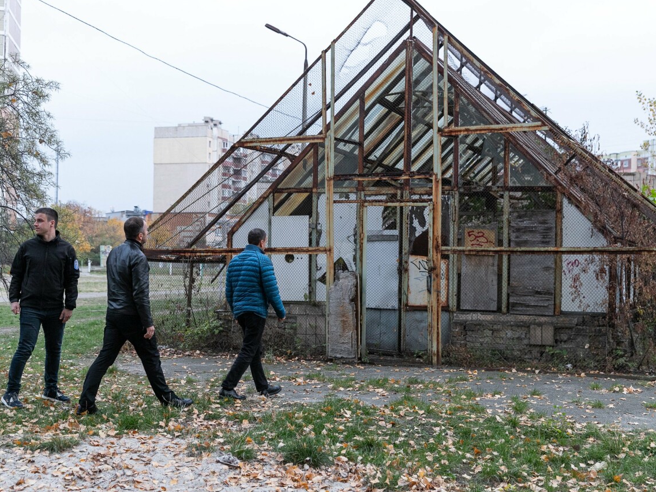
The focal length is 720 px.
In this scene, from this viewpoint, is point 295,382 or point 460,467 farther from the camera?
point 295,382

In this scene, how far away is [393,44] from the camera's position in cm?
1165

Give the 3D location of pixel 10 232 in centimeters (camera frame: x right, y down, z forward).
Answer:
(-529, -23, 1195)

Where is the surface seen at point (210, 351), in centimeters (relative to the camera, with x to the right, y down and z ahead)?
(-195, 176, 1200)

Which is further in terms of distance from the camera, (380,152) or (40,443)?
(380,152)

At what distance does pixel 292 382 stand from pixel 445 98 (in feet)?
15.9

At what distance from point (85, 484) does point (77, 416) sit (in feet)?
5.96

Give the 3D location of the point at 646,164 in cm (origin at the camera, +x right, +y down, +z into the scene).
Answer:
(1392, -358, 3133)

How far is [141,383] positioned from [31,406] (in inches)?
75.0

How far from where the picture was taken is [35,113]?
1207 centimetres

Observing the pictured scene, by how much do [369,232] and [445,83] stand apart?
9.23 ft

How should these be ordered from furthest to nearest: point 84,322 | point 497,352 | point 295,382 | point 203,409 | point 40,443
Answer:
point 84,322, point 497,352, point 295,382, point 203,409, point 40,443

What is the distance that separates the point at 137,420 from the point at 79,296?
2767 centimetres

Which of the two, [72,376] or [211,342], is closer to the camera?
[72,376]

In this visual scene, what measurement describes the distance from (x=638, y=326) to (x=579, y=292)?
39.6 inches

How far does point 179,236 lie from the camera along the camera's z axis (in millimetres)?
12797

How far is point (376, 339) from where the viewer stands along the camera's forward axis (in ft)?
39.6

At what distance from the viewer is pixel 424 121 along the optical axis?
1210 cm

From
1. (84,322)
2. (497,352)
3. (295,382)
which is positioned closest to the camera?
(295,382)

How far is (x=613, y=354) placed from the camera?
33.3 feet

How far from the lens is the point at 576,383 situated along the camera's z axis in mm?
9236

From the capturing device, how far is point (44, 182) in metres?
12.5

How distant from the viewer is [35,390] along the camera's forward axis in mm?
7983
